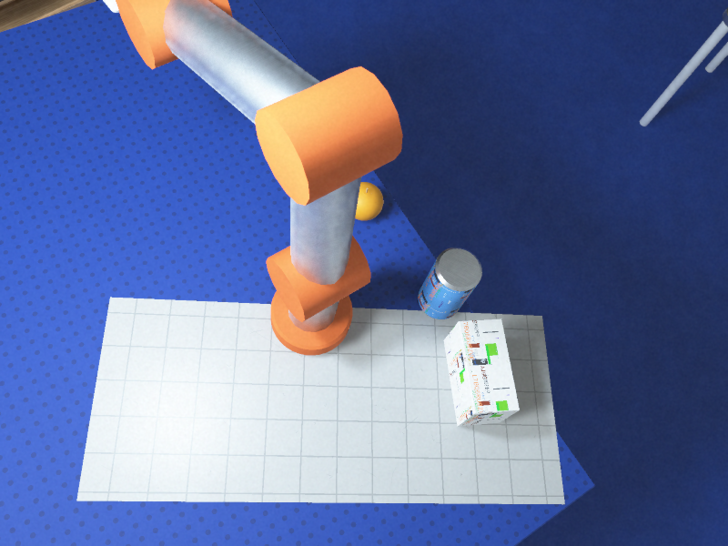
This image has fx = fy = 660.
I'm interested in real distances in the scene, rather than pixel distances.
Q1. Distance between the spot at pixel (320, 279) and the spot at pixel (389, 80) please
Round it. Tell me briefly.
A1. Looks like 144 cm.

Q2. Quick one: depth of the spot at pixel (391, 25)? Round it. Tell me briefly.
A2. 215 cm, roughly.

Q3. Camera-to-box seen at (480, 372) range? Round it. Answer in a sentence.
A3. The box seen at (480, 372) sits about 88 cm away.

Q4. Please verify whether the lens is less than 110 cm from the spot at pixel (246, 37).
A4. Yes

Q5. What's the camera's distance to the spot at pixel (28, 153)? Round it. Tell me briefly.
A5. Roughly 102 cm.

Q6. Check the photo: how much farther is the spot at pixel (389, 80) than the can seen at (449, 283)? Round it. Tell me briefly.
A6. Approximately 117 cm.

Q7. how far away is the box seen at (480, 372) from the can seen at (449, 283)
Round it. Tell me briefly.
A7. Looks like 13 cm.

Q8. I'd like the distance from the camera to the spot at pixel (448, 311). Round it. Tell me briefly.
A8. About 96 cm from the camera.

